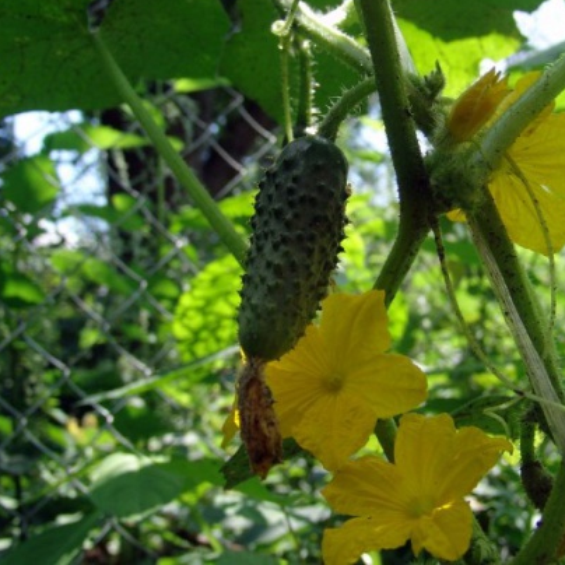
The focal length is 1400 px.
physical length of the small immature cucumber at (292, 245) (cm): 5.9
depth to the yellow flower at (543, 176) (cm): 40.1
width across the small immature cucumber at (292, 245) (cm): 2.3
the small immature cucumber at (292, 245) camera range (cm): 35.7
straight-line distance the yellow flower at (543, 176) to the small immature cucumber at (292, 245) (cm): 8.4
